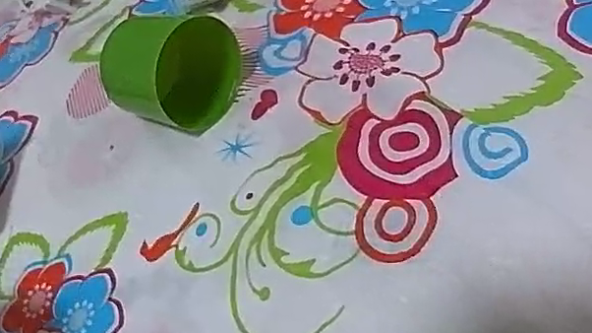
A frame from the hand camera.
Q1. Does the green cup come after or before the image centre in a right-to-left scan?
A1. After

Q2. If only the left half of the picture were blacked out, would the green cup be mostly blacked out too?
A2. Yes

